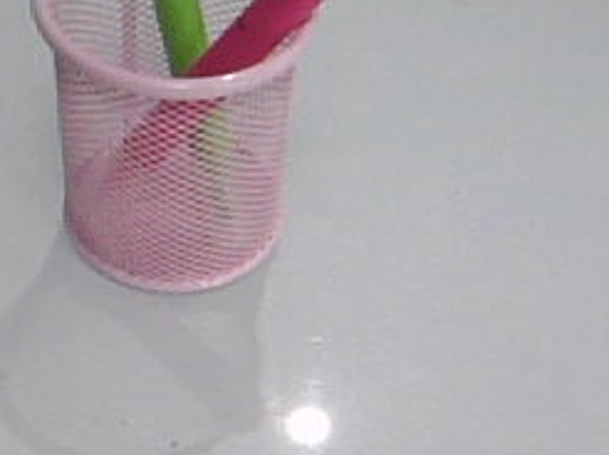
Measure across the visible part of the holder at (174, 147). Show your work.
True size ≈ 7.6 cm
Opposite edges: (57, 79), (288, 123)
Apparent size = √((288 - 57)² + (123 - 79)²) = 235 px
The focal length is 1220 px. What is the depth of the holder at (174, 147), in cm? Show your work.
Distance from the camera = focal length × true size / apparent size = 1220 × 7.6 / 235 = 39.5 cm
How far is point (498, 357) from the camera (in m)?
0.435
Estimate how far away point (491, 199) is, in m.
0.481
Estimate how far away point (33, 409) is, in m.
0.406
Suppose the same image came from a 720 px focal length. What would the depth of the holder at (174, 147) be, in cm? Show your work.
Distance from the camera = focal length × true size / apparent size = 720 × 7.6 / 235 = 23.3 cm
